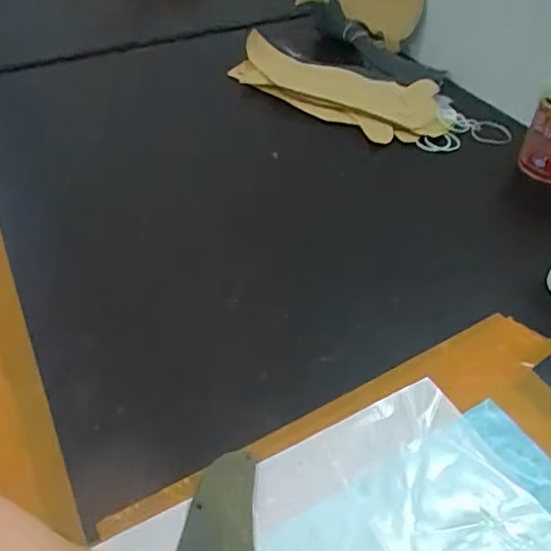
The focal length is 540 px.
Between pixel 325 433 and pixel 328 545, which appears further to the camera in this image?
pixel 325 433

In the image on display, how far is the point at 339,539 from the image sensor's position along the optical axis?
0.968 ft

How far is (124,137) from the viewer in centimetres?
84.0

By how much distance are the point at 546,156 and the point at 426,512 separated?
364mm

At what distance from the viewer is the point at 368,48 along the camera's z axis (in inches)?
28.24

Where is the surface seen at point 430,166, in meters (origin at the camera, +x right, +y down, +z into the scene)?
(0.165, -0.116, 0.577)

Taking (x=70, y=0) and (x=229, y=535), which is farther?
(x=70, y=0)

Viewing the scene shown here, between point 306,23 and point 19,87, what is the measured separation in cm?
43.0

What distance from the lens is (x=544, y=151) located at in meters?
0.514

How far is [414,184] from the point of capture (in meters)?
0.587

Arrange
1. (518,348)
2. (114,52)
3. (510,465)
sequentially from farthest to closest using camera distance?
(114,52), (518,348), (510,465)

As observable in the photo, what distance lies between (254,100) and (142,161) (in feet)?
0.826

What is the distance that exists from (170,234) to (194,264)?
10.4 cm

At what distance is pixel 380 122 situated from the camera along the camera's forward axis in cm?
58.9

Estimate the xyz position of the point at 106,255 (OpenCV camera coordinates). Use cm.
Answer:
(-33.5, -4.0, 107.7)

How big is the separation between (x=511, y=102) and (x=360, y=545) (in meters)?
1.120

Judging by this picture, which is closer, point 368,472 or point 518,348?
point 368,472

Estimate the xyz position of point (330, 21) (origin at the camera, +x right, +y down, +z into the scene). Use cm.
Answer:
(8.1, -37.8, 81.1)

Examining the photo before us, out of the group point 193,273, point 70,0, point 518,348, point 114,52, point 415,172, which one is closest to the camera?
point 518,348

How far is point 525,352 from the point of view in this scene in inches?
15.26

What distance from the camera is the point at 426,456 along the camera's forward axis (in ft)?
1.084

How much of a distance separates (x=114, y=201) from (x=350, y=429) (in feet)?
2.406

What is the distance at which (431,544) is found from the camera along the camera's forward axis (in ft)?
0.967
